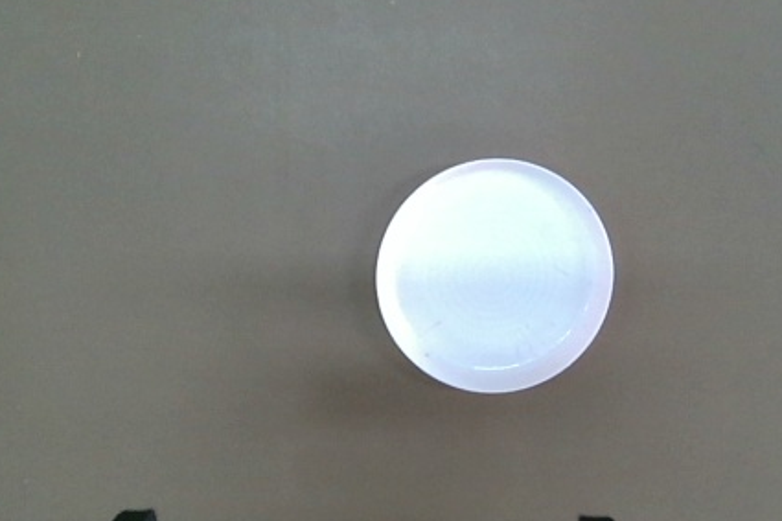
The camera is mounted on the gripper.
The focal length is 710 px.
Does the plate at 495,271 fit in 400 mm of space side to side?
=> Yes
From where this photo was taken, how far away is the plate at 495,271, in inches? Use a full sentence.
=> From the lens, the plate at 495,271 is about 22.3 in away.
